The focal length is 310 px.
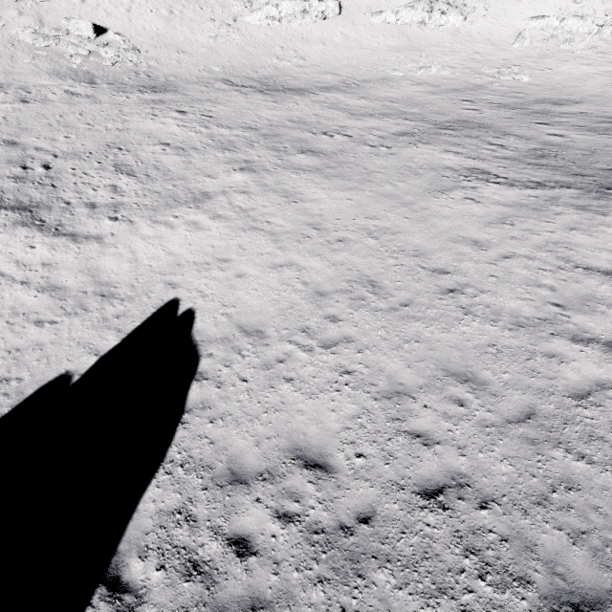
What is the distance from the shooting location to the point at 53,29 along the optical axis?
97.7 feet

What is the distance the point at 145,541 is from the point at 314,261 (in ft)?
29.5

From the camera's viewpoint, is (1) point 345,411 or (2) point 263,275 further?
(2) point 263,275

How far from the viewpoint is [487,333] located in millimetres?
8453

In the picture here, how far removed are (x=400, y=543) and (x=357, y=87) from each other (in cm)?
3510

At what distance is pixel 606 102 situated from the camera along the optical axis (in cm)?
2598

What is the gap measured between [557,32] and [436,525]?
53425 mm

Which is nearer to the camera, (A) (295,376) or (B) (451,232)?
(A) (295,376)

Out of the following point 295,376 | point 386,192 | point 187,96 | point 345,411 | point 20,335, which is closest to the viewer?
point 345,411

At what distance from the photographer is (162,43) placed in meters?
32.7

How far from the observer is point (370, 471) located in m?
6.33

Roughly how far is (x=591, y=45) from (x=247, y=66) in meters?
38.0

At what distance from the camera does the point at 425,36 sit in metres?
37.1

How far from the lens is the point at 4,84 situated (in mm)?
24453

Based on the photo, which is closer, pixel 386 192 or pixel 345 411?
pixel 345 411

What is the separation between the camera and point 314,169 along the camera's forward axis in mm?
16328

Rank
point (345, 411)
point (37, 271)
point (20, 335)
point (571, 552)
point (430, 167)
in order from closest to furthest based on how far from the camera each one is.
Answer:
point (571, 552)
point (345, 411)
point (20, 335)
point (37, 271)
point (430, 167)

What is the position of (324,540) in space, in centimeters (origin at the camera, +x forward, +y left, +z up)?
(558, -34, -428)

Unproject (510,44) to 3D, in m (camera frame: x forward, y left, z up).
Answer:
(35.44, -23.64, 30.29)

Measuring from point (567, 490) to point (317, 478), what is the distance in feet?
15.2

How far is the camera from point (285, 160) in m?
17.2

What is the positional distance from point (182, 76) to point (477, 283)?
33.5m

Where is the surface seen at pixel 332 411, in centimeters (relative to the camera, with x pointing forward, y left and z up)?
(733, -63, -253)
